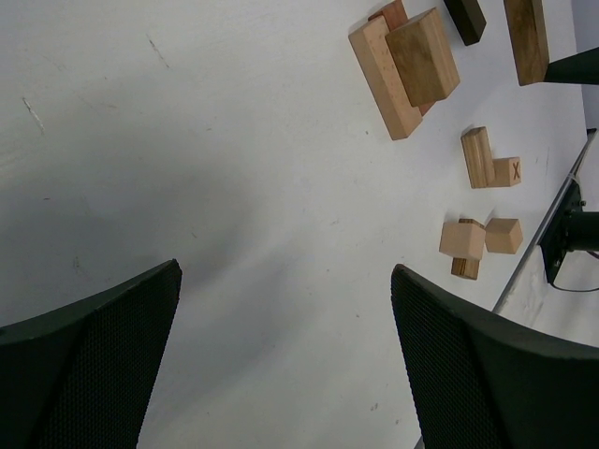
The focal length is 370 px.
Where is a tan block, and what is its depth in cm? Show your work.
Position in the image: (504, 238)
Endpoints: (504, 219), (504, 253)
Size in pixels = 253 − 219 = 34 px
True size ≈ 3.9 cm
Distance from the camera = focal length × true size ÷ size in pixels = 370 × 3.9 ÷ 34 = 42.4 cm
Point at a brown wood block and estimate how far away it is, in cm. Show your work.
Position in the image: (402, 117)
Endpoints: (365, 25), (409, 135)
Size in pixels = √((409 − 365)² + (135 − 25)²) = 118 px
True size ≈ 8.9 cm
Distance from the camera = focal length × true size ÷ size in pixels = 370 × 8.9 ÷ 118 = 27.9 cm
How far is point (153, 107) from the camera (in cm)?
18.1
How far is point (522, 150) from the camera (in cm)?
49.0
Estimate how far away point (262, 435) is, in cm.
22.9
